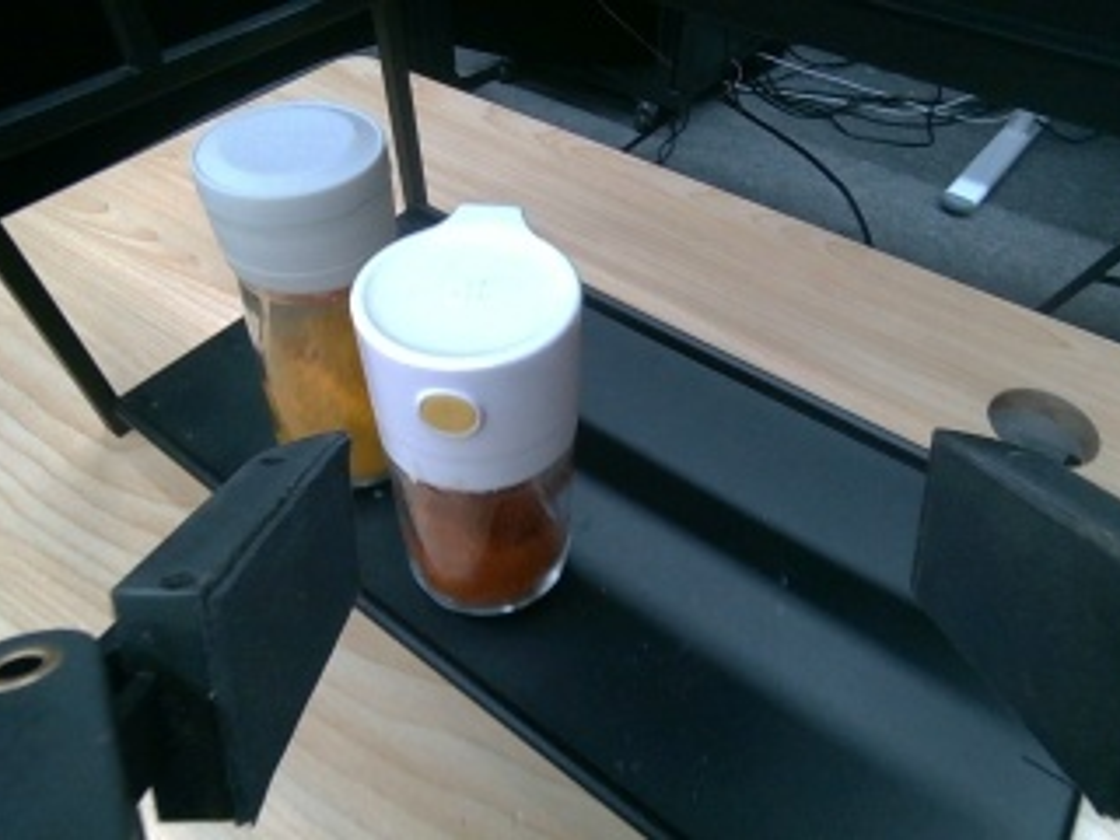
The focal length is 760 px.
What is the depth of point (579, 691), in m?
0.26
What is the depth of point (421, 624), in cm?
27.3
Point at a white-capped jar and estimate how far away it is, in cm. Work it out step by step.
Location: (467, 295)
Edges: (383, 432), (574, 388)
Span in pixels = √((574 − 383)² + (432 − 388)²) = 196 px
Physical span ≈ 5.2 cm
Depth = focal length × physical span ÷ span in pixels = 760 × 5.2 ÷ 196 = 20.2 cm
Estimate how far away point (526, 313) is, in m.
0.19
